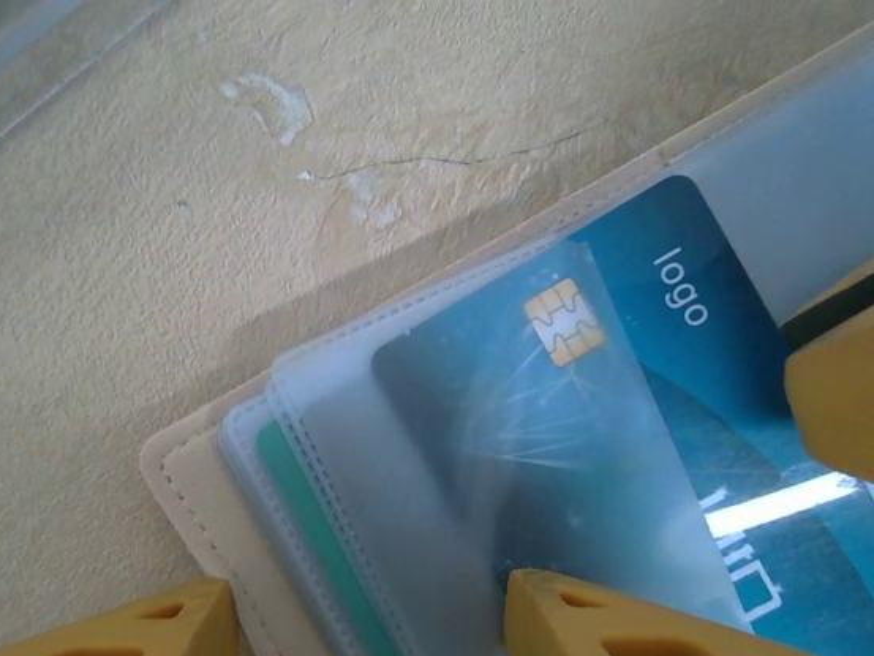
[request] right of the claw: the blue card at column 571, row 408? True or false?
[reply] True
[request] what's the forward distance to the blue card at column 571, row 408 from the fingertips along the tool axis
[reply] The fingertips would draw even with the blue card at column 571, row 408 after a forward move of 0.009 m.
